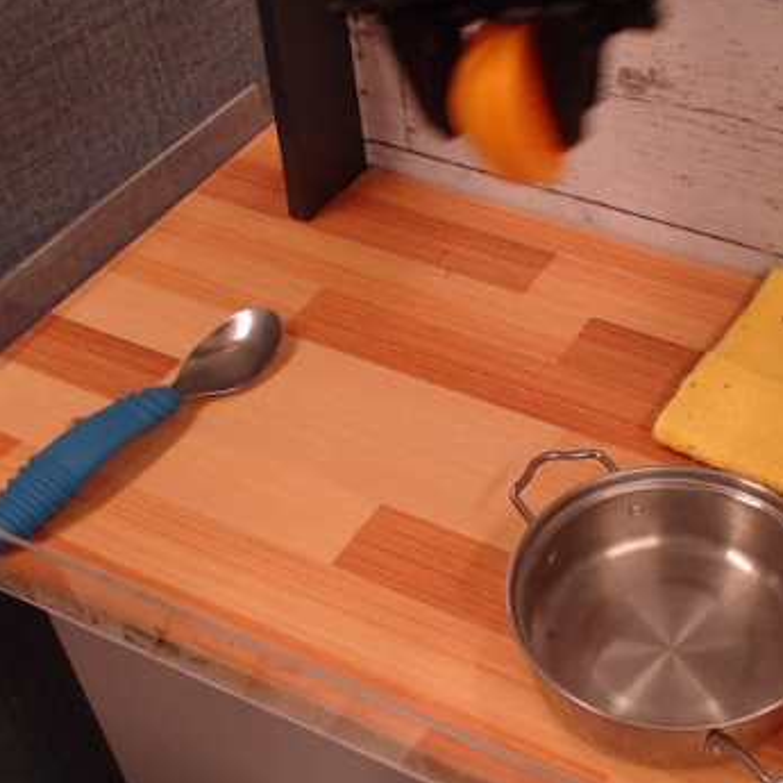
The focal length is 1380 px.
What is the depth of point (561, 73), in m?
0.406
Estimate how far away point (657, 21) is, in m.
0.395
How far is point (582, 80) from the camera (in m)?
0.406
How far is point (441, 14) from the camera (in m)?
0.413
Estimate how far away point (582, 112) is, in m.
0.417
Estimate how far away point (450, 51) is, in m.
0.429
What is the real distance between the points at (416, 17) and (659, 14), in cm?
7.1
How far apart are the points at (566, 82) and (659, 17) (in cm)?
3.3
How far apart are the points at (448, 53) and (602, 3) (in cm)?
5.8
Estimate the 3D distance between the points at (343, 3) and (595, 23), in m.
0.080
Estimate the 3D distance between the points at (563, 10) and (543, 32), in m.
0.010
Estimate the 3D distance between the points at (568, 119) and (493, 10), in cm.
3.9
